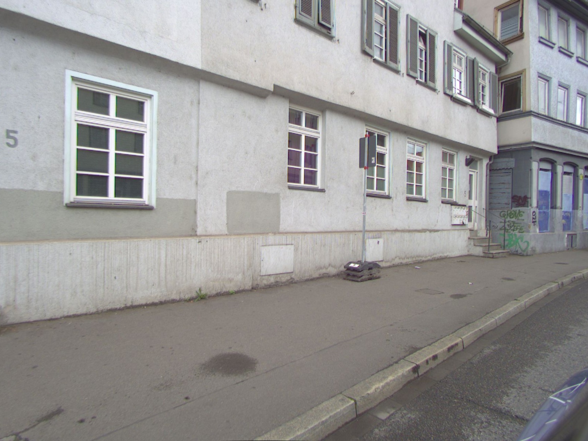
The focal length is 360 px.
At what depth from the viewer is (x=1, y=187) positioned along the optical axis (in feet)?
13.3

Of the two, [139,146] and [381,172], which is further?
[381,172]

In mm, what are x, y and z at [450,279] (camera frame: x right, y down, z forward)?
(3248, 1198, 7925)

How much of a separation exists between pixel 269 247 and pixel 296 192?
128cm

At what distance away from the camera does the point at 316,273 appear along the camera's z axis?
7.56m

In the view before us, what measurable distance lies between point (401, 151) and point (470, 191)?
14.4 feet

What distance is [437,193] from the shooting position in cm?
1143

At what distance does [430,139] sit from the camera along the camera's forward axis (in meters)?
11.1

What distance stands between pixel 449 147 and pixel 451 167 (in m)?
0.66

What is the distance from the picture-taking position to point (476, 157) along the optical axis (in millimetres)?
12736

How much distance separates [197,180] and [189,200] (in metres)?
0.36

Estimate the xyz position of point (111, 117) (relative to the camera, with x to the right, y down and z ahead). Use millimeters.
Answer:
(-2565, -1389, 4950)

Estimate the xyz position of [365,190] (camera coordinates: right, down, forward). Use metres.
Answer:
(1.71, -0.71, 9.01)

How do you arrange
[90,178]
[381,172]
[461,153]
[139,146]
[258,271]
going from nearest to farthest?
[90,178]
[139,146]
[258,271]
[381,172]
[461,153]

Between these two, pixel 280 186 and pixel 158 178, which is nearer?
pixel 158 178

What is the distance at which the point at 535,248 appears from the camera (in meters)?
13.7

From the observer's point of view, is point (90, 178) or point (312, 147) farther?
point (312, 147)

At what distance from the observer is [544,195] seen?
14437 millimetres

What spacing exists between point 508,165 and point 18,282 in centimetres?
1547

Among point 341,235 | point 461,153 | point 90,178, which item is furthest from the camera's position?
point 461,153

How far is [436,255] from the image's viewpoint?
11.3 meters

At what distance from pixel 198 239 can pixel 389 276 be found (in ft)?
14.7

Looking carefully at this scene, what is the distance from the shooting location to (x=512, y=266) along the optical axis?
10214 mm
